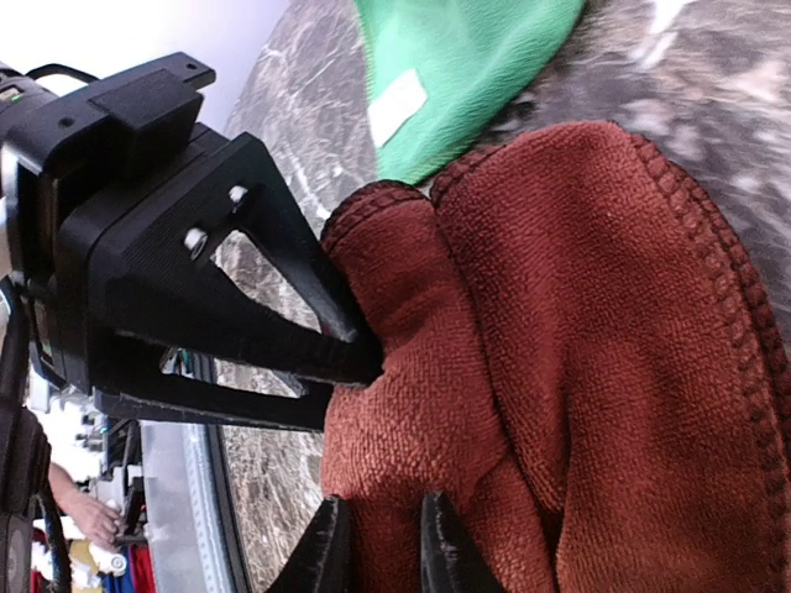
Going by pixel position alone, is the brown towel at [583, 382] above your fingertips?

yes

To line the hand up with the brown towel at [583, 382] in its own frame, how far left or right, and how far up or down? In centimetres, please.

4.6 centimetres right, 3.1 centimetres up

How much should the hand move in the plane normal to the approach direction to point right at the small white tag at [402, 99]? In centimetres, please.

0.8 centimetres right, 9.2 centimetres up

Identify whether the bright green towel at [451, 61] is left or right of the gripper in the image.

right

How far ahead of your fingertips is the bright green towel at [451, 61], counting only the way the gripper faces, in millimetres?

125 millimetres

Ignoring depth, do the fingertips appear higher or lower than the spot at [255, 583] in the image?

higher

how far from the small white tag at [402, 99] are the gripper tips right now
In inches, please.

6.6 inches

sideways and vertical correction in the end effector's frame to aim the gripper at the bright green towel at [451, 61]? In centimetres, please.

2.8 centimetres right, 10.9 centimetres up

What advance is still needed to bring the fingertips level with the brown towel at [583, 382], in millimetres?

10 millimetres

